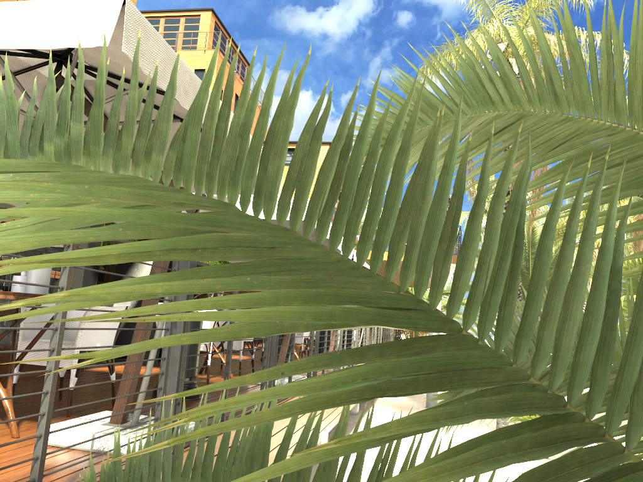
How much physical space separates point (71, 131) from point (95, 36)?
4.89ft

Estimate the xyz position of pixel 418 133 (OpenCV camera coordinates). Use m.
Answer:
(0.31, -0.31, 1.80)

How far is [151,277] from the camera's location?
0.46 meters

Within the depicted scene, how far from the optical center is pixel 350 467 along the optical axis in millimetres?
9437

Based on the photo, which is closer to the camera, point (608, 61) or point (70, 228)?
point (70, 228)

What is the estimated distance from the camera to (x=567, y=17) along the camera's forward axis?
1.28 meters

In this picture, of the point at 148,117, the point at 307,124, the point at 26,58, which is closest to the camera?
the point at 307,124

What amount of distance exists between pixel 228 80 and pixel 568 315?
0.56 m

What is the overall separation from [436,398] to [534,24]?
67.1 inches

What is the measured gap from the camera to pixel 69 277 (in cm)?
194

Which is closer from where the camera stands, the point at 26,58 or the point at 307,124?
the point at 307,124

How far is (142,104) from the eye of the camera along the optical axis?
387 cm

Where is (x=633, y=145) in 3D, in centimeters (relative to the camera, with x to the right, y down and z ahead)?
(63, -17, 113)

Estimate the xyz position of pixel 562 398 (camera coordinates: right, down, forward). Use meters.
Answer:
(0.20, 0.14, 0.46)

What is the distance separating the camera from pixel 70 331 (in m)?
4.16

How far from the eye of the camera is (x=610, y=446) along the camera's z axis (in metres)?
0.43

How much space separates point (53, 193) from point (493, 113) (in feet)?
4.18

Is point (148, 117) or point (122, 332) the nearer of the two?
point (148, 117)

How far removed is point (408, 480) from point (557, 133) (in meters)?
1.20

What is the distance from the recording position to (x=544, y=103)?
1376 mm

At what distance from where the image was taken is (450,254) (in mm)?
576

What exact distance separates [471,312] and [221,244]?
0.24 metres

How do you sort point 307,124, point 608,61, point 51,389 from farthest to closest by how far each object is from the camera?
point 51,389
point 608,61
point 307,124
